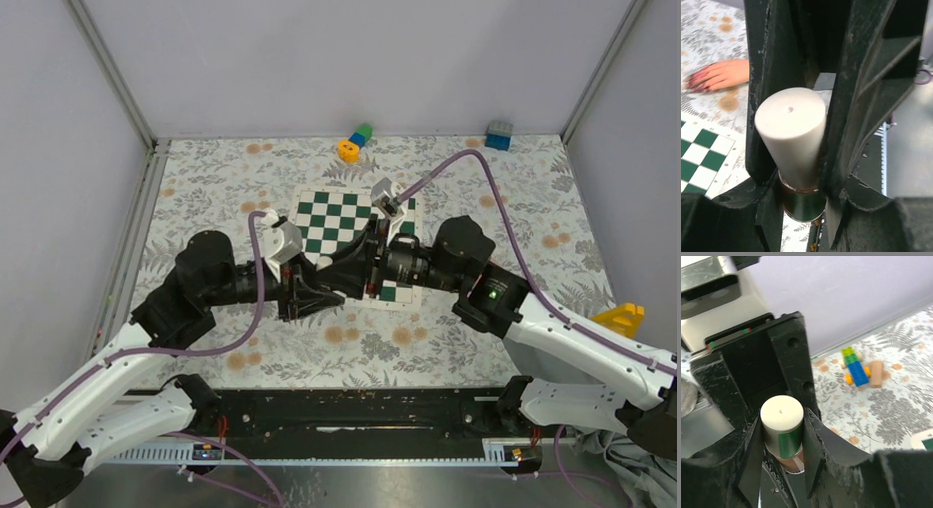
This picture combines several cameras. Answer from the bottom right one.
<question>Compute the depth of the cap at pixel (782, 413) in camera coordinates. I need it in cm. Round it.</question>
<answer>12</answer>
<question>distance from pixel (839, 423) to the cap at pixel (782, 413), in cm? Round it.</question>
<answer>44</answer>
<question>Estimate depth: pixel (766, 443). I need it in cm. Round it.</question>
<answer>13</answer>
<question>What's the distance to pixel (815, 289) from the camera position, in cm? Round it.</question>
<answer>66</answer>
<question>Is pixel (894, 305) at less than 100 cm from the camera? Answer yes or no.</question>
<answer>Yes</answer>
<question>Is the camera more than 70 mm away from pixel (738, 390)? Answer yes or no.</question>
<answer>Yes</answer>
